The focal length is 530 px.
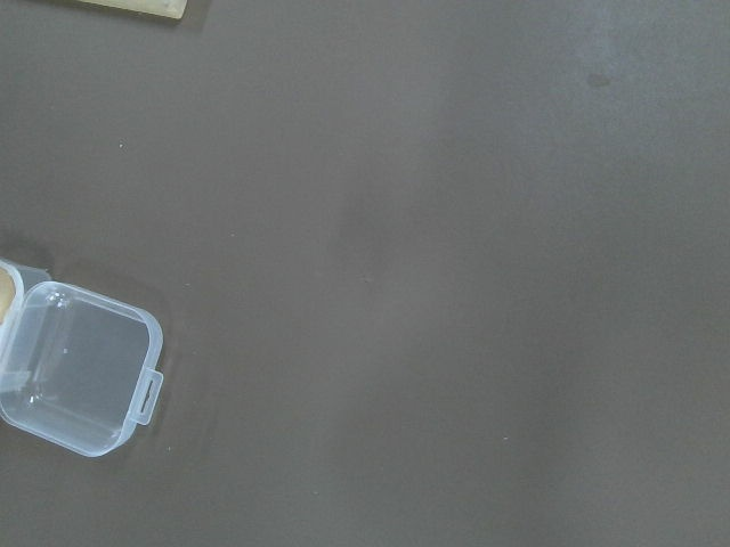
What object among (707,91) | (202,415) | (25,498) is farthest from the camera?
(25,498)

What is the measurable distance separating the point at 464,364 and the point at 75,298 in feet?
0.933

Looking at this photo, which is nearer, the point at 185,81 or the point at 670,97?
the point at 670,97

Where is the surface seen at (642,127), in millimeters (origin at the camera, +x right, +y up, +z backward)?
(166, 87, -316)

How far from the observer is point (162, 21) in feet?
1.319

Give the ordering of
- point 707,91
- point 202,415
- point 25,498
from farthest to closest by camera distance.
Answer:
point 25,498
point 202,415
point 707,91

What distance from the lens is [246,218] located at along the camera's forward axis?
37.0cm

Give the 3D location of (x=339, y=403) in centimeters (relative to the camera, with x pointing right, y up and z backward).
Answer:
(-1.8, -8.6, -34.2)

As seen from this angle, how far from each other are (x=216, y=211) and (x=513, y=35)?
0.762ft

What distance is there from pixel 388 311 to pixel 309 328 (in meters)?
0.055

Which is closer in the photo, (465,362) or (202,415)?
(465,362)

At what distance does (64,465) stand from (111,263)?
0.495ft

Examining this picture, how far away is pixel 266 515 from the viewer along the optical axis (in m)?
0.345

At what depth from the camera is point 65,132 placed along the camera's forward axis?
1.355ft

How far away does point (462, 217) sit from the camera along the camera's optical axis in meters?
0.335

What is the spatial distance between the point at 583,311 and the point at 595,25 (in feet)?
0.586

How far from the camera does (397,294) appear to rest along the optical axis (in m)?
0.340

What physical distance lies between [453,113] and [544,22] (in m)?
0.080

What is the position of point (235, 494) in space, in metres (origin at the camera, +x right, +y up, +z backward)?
(-0.087, -0.148, -0.351)

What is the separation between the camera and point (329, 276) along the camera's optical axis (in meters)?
0.352

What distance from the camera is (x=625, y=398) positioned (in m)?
0.303

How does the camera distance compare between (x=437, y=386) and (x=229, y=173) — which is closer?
(x=437, y=386)

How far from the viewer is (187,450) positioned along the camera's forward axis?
0.362 meters
